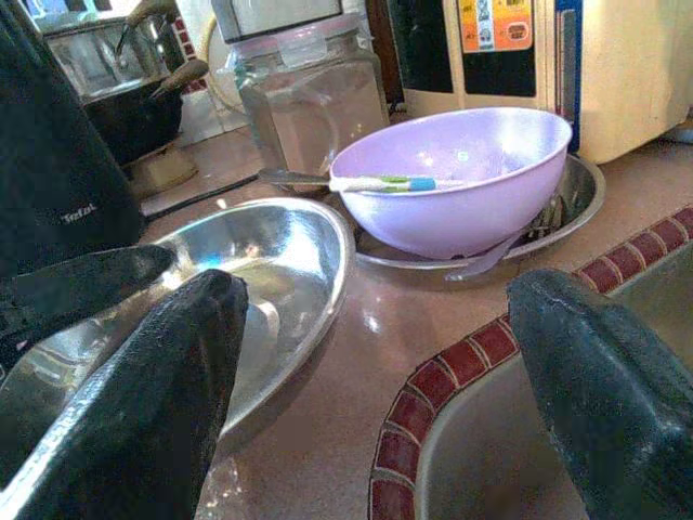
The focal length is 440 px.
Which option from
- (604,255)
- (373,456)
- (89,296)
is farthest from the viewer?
(604,255)

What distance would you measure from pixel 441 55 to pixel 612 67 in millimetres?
141

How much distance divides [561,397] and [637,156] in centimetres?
32.1

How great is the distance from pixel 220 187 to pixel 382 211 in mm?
359

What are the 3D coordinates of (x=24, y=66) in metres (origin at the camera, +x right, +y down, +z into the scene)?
(-0.252, -0.146, 0.338)

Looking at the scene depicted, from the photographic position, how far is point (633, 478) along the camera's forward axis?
61 mm

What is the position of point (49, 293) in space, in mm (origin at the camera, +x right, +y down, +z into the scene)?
(-132, 18, 192)

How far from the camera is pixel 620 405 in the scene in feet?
0.205

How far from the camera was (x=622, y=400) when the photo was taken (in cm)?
6.2

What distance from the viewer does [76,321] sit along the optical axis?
196 millimetres

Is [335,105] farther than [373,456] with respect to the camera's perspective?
Yes

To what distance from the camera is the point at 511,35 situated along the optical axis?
29.5 centimetres

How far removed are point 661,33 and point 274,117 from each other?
280 millimetres

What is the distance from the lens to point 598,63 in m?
0.261

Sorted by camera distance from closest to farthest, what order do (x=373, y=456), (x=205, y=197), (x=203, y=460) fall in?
(x=203, y=460) < (x=373, y=456) < (x=205, y=197)

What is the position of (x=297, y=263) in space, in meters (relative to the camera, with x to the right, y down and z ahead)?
(-0.025, 0.005, 0.220)

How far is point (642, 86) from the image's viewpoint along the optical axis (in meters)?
0.280

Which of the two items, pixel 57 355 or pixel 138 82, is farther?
pixel 138 82

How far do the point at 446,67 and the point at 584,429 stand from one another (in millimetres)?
349

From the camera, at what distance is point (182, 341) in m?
0.068

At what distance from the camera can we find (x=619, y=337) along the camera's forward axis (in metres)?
0.067

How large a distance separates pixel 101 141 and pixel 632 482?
1.502 ft
